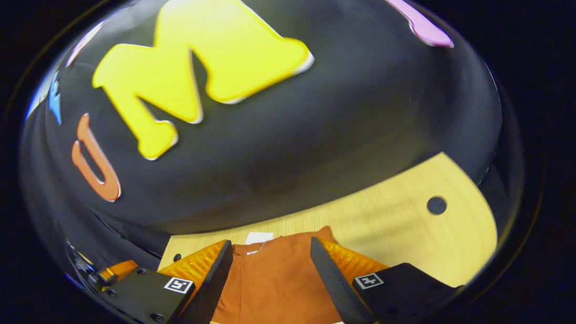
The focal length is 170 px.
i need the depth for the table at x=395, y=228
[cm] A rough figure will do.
about 29 centimeters
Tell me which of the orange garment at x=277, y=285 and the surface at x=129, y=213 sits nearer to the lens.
the orange garment at x=277, y=285
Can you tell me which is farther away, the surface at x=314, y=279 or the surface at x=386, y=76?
the surface at x=314, y=279
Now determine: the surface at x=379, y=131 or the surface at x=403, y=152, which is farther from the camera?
the surface at x=403, y=152
